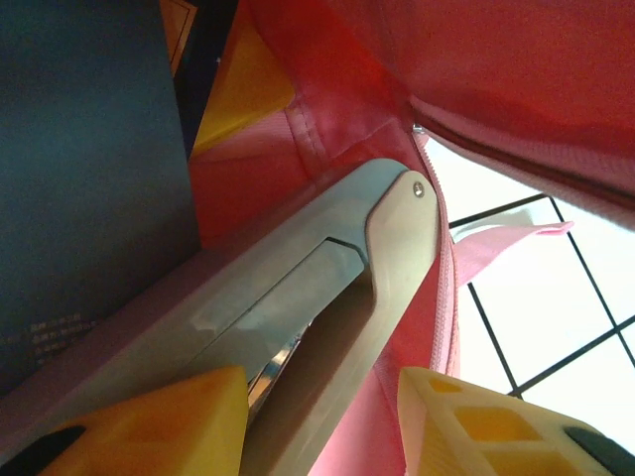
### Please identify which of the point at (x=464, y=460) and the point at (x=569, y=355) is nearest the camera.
the point at (x=464, y=460)

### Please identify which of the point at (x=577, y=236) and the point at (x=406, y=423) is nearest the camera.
the point at (x=406, y=423)

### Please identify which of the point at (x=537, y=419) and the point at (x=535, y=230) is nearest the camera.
the point at (x=537, y=419)

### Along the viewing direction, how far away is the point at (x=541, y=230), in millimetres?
258 millimeters

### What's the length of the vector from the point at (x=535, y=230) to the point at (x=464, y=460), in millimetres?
239 millimeters

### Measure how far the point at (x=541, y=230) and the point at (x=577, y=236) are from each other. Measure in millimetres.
36 millimeters

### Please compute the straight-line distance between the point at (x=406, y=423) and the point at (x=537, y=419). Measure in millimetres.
28 millimeters

